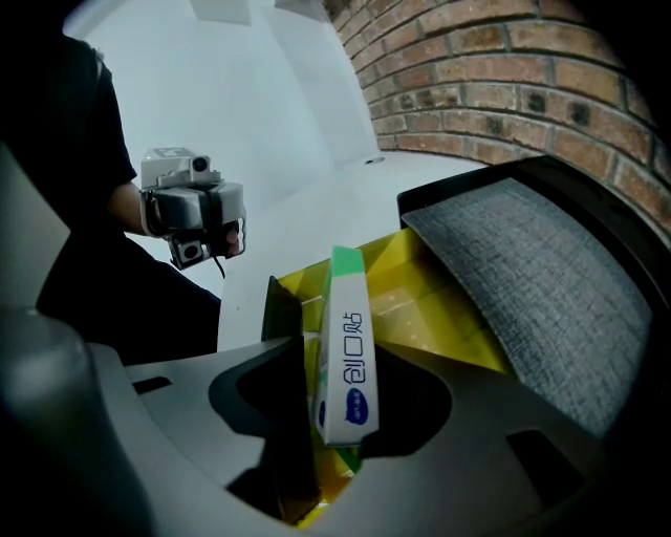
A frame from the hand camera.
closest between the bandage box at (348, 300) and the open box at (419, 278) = bandage box
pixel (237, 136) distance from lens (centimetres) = 39.8
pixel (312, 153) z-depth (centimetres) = 49.2
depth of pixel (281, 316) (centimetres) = 12.7
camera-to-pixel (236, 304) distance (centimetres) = 22.9
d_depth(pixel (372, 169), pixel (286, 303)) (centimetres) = 26.8
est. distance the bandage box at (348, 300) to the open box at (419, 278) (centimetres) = 8.7
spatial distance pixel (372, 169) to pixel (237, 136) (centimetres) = 46.0
